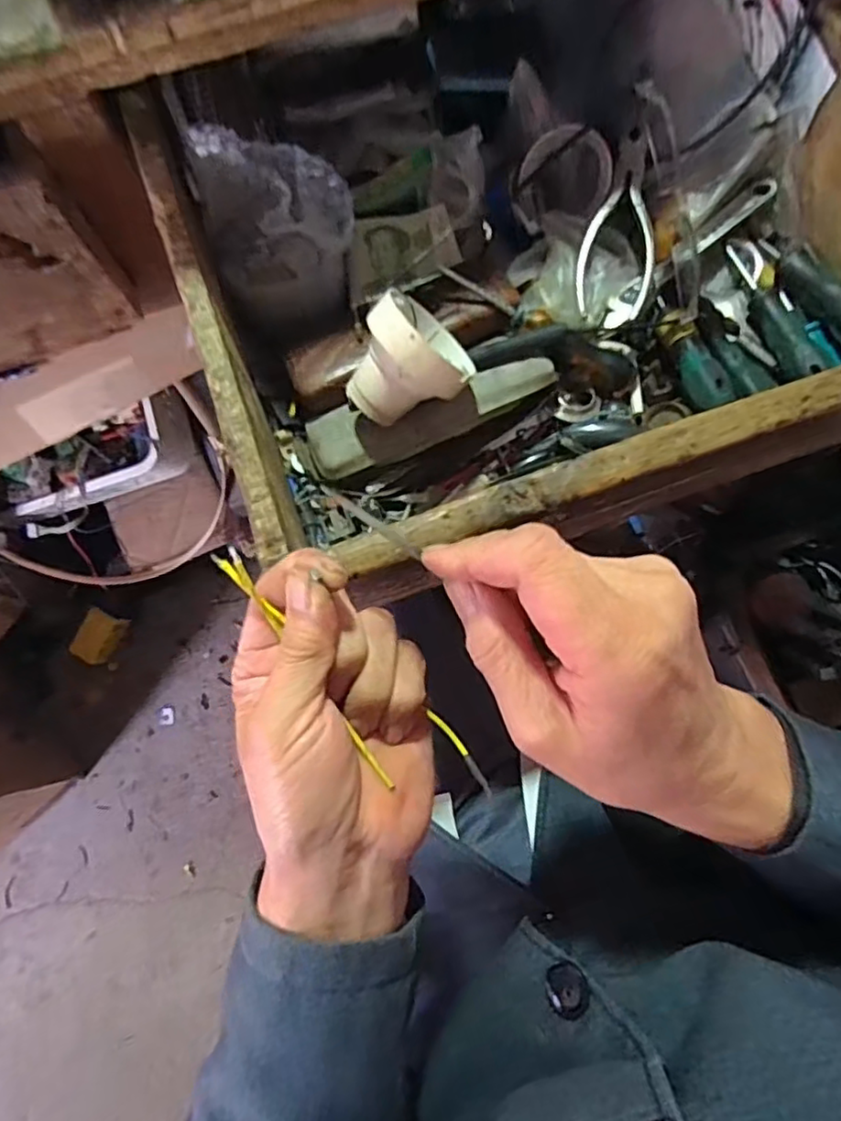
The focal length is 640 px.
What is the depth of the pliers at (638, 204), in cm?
40.2
